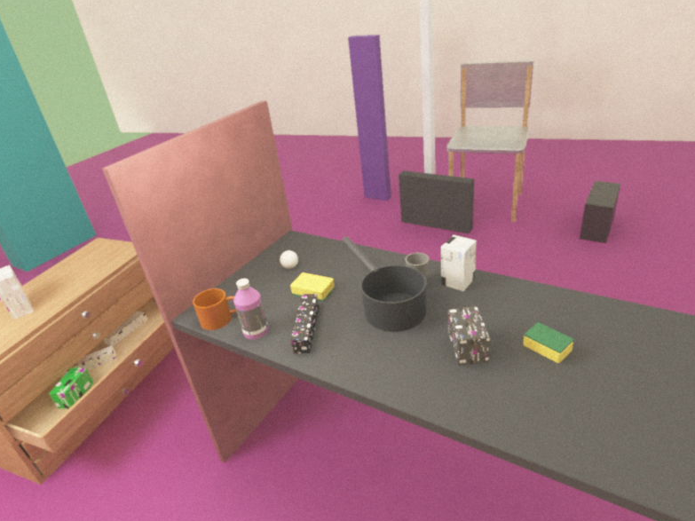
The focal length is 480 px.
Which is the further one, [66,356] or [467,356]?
[66,356]

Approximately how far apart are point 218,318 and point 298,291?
236 millimetres

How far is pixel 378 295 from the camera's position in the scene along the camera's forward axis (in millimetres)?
1354

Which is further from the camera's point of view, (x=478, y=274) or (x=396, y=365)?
(x=478, y=274)

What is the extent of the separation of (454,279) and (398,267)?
0.16 metres

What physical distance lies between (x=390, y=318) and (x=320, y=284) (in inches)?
10.55

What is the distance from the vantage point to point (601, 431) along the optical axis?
92.1 cm

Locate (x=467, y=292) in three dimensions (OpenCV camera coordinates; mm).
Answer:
(333, 89, 1335)

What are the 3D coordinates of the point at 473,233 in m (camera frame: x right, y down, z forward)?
(0.752, -0.158, 2.860)

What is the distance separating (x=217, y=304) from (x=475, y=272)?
0.74 meters

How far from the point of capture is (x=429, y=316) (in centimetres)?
126.7

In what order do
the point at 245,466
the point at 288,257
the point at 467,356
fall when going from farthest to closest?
1. the point at 245,466
2. the point at 288,257
3. the point at 467,356

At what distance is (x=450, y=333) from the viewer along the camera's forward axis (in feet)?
3.84

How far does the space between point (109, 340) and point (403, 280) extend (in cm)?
132.7

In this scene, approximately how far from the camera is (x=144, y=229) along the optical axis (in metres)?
1.24

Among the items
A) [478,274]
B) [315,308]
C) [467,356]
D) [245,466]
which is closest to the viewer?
[467,356]

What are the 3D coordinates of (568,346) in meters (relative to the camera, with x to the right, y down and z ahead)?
(0.498, 0.194, 1.081)

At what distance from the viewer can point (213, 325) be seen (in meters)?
1.31

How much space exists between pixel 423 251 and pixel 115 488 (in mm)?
1850

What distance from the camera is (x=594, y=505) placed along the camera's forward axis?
1.44 metres

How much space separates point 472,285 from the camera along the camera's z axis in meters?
1.36

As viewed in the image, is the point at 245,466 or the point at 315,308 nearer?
the point at 315,308

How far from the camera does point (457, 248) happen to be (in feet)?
4.24
